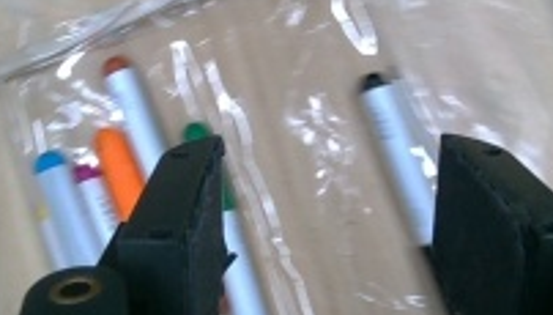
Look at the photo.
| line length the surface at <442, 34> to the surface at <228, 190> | 142 millimeters |
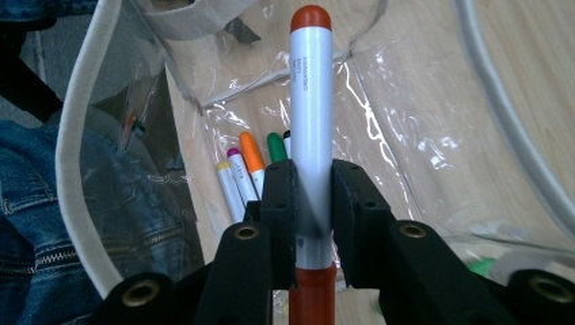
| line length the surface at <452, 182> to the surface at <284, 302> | 225 millimeters |
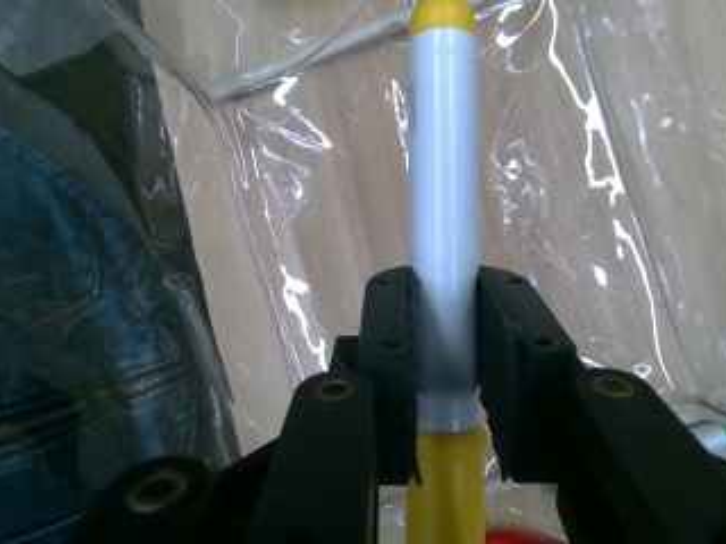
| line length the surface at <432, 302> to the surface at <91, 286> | 251 millimeters |
